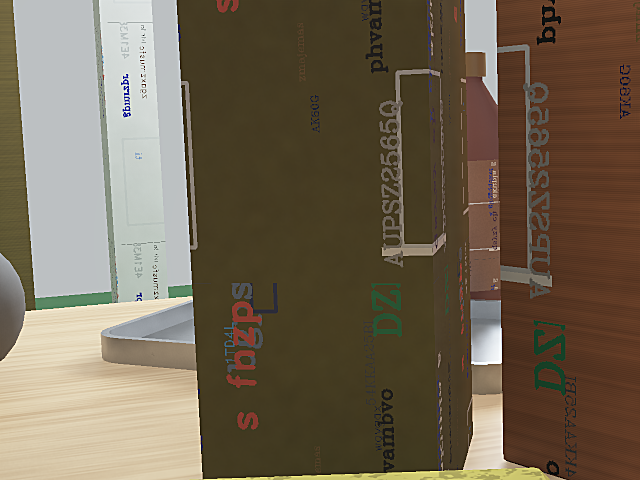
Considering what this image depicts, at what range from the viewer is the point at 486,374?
39.4cm

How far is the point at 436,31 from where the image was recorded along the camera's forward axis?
0.25 meters

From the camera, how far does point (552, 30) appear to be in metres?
0.29

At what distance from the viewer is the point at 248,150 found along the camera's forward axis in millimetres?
252

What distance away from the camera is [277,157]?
250mm

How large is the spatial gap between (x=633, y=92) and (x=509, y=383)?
0.10 meters

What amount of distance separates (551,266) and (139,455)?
0.500ft

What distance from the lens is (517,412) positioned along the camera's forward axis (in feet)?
1.02

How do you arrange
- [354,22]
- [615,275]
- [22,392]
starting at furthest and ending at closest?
[22,392] > [615,275] > [354,22]

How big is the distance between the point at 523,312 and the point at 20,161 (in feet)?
5.75

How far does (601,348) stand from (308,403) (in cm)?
8.9

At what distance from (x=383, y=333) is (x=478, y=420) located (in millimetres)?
128

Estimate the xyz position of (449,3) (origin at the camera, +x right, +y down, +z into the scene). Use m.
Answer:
(0.037, -0.068, 0.284)

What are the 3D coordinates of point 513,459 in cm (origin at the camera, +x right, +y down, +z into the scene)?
(6.2, 7.0, 31.6)

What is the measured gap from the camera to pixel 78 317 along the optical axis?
1.925 ft

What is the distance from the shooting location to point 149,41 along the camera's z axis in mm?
1648

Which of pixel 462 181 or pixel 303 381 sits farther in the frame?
pixel 462 181

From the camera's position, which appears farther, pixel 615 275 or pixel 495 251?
pixel 495 251

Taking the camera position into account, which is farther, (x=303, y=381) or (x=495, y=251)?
(x=495, y=251)

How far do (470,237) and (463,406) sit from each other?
23.1cm

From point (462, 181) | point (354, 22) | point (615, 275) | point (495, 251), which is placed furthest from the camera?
point (495, 251)

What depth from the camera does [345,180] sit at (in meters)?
0.25

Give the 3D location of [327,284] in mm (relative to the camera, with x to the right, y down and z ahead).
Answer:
(2, 11, 252)
